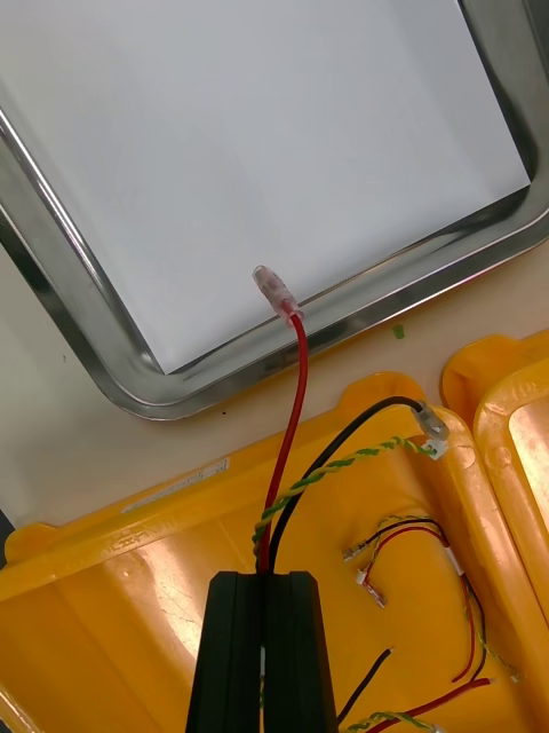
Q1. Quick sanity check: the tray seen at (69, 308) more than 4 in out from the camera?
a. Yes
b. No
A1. a.

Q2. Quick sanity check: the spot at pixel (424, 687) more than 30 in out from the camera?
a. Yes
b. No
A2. b.

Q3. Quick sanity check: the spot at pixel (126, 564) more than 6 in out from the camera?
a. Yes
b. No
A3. a.

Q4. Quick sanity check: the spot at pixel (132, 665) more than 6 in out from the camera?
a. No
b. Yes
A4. b.

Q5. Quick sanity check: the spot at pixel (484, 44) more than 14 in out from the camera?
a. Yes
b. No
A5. b.

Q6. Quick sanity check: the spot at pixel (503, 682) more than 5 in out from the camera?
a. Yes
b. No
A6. a.

